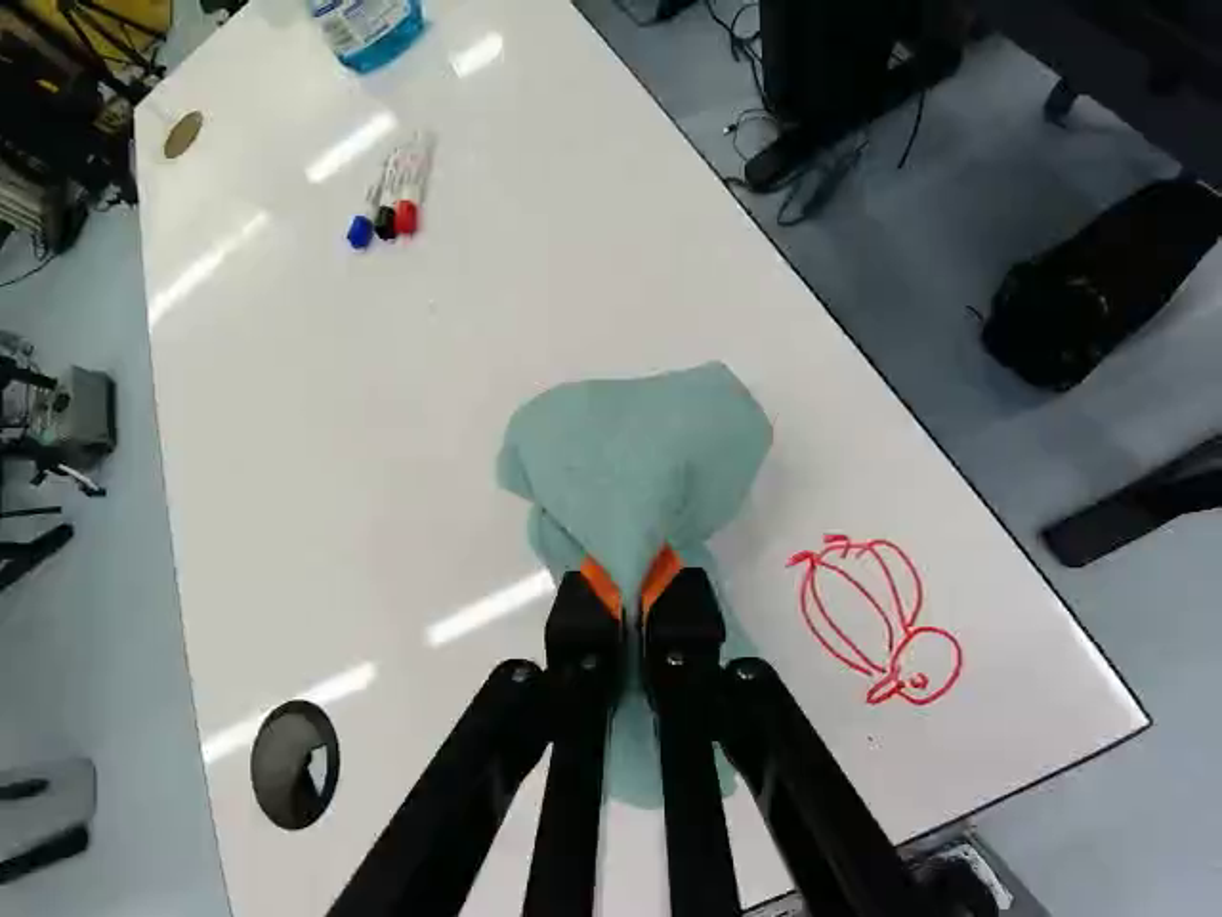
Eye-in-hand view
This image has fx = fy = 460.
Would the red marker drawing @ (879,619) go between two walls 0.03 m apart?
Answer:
No.
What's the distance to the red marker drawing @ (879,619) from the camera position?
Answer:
Approximately 25.7 cm.
